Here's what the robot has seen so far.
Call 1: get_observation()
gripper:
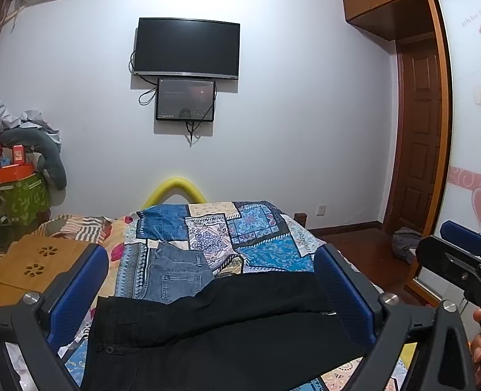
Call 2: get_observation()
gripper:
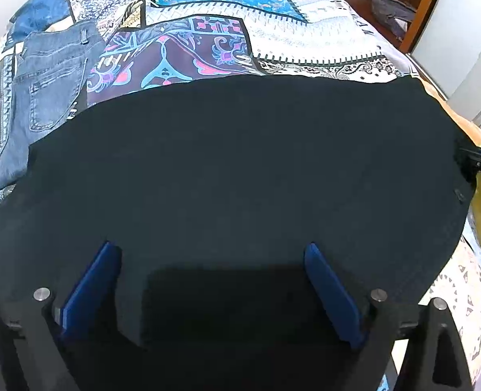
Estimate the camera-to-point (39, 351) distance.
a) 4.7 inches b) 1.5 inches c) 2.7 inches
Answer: b
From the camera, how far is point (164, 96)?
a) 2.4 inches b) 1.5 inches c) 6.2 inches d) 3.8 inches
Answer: c
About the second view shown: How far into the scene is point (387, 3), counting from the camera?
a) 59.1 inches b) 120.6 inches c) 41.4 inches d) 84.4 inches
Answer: c
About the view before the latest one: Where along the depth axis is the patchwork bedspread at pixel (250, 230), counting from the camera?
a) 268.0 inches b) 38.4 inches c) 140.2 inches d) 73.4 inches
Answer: b
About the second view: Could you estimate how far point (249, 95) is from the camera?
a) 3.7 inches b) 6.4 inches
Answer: b
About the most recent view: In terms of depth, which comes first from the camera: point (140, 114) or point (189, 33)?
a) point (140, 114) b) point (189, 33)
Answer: a
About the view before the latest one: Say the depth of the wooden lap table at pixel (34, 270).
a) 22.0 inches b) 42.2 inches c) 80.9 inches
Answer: a
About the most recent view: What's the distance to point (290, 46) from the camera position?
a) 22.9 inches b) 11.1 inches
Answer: b
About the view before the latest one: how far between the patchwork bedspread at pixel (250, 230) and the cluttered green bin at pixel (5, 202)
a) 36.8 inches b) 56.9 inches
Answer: b
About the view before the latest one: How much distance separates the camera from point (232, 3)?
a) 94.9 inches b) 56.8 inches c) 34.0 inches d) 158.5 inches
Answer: b
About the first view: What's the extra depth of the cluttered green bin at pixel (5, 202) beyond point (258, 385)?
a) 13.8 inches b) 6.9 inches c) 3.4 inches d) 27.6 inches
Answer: d
